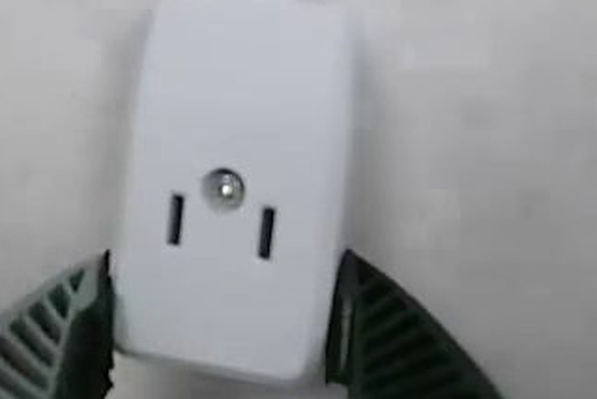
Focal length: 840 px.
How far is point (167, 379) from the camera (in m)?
0.142
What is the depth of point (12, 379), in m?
0.096
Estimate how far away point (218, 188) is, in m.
0.105
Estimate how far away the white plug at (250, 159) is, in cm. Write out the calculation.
Real span ~ 2.7 cm
Endpoints: (131, 143), (346, 172)
Span in the image = sqrt((346 - 131)**2 + (172 - 143)**2) = 217 px
Distance from the camera = focal length * real span / span in the image = 840 * 2.7 / 217 = 10.5 cm
